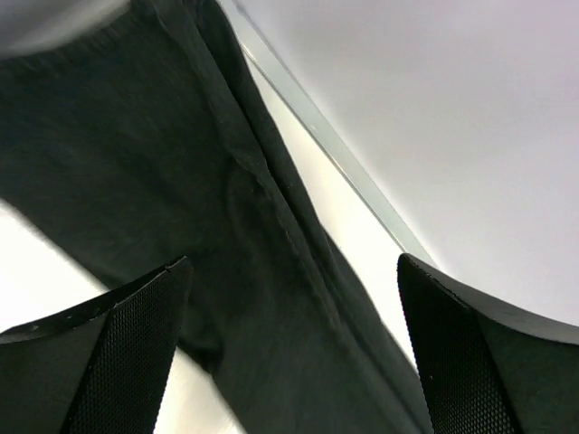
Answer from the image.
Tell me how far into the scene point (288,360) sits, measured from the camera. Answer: 30.4 cm
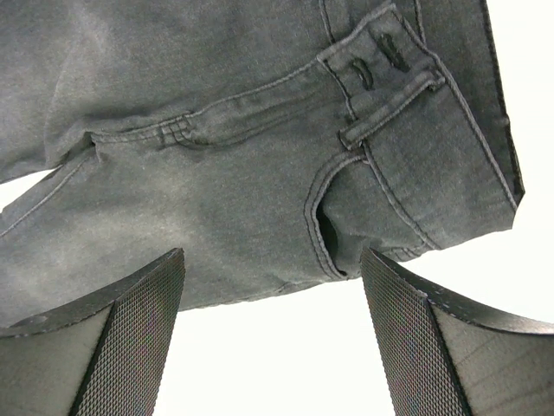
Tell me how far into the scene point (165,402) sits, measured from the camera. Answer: 39.4 cm
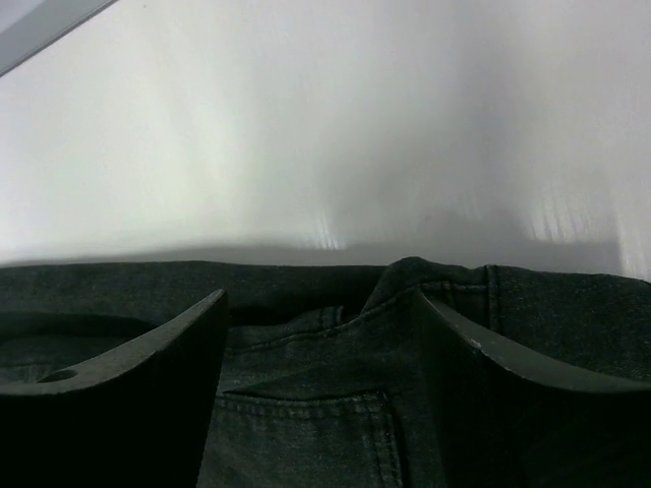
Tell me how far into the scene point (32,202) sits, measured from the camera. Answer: 27.2 cm
